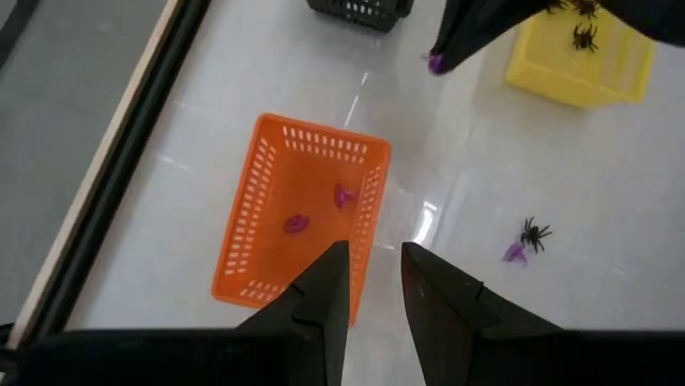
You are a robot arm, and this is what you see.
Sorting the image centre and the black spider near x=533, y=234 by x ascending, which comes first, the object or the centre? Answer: the centre
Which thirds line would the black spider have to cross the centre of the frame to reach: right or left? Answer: left
